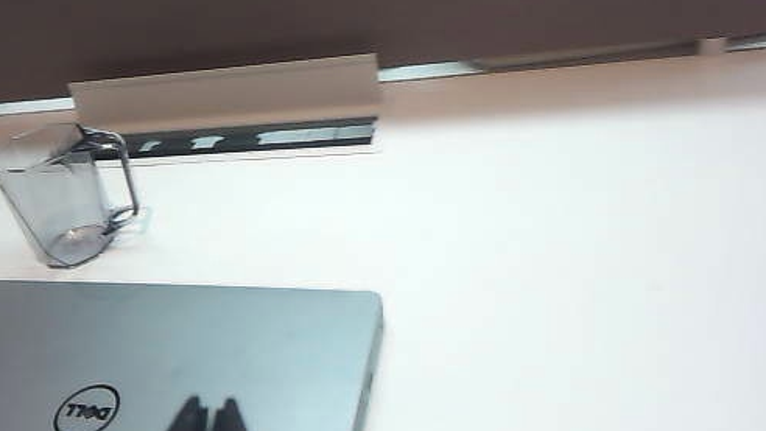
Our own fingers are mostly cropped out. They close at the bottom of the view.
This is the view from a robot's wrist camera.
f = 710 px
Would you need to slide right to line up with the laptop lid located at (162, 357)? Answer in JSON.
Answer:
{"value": false}
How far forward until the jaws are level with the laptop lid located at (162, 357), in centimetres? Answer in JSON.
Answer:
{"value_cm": 25.3}
